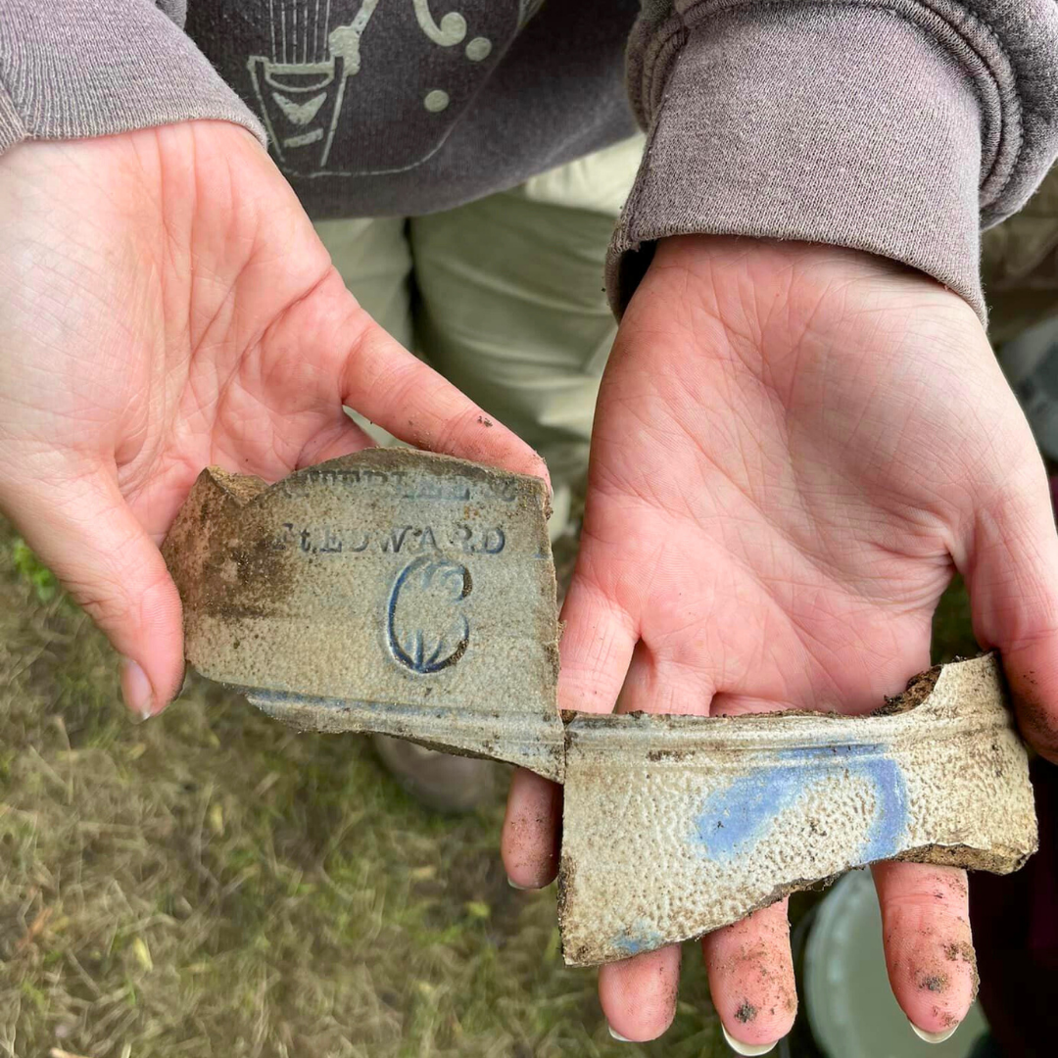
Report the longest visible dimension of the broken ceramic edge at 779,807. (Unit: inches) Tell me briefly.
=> About 4.6 inches.
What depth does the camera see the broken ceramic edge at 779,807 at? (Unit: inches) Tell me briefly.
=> Around 14.6 inches.
